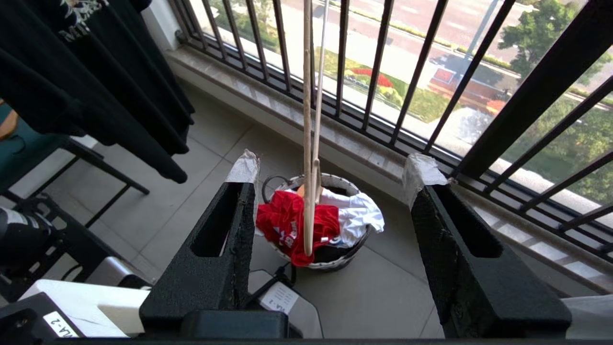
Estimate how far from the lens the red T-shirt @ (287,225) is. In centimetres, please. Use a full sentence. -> From the look of it, the red T-shirt @ (287,225) is 101.8 cm from the camera.
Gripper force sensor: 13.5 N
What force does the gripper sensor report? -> 13.5 N
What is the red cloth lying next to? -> A white cloth
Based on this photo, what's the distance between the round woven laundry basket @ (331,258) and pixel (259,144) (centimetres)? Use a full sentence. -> A string stretched from the round woven laundry basket @ (331,258) to pixel (259,144) would measure 80.9 cm.
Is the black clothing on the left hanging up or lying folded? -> The black clothing is hanging up.
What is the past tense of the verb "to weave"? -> The past tense of "to weave" is usually "wove".
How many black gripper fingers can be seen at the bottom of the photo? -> There are two black gripper fingers.
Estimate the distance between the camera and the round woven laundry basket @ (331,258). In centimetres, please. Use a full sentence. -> The picture puts the round woven laundry basket @ (331,258) at a depth of 103.7 cm.
